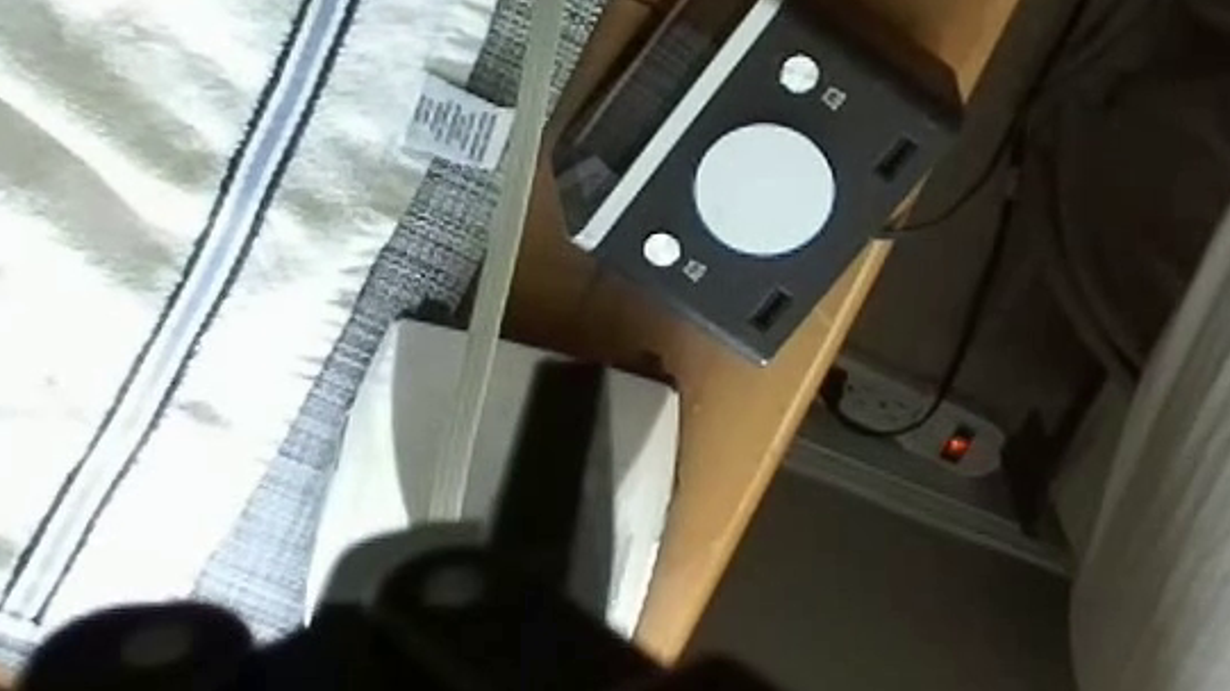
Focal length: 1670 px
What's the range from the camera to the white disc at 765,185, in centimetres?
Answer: 47.1 cm
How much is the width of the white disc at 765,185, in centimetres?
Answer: 4.0 cm
